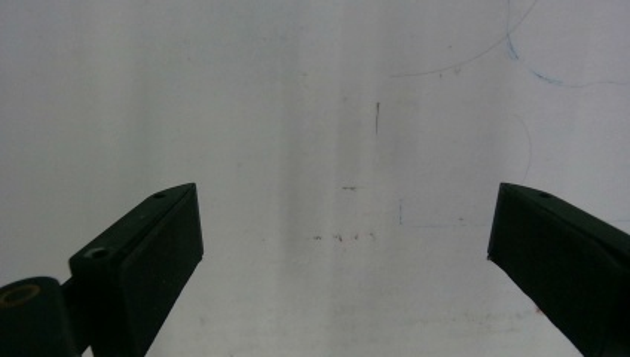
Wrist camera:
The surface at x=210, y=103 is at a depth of 168 mm.
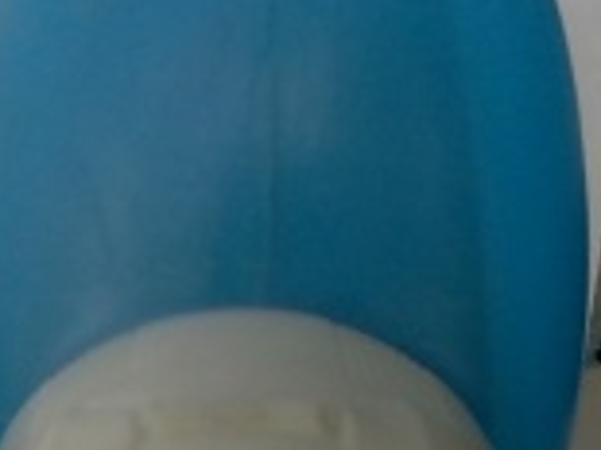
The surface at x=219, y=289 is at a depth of 70 mm.
